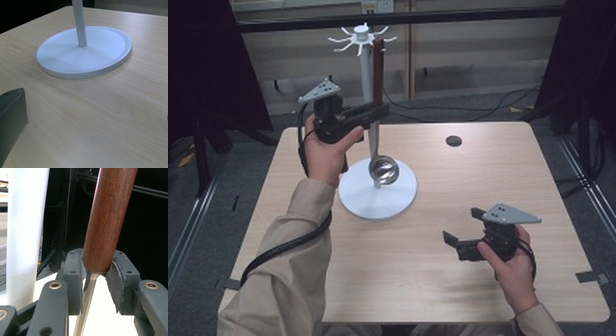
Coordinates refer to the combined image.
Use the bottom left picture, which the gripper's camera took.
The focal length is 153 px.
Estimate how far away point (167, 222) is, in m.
1.063
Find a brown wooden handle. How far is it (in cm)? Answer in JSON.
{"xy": [108, 220], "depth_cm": 7.9}
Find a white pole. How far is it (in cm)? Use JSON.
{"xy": [24, 234], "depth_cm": 8.0}
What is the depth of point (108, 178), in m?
0.073
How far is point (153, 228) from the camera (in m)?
1.125
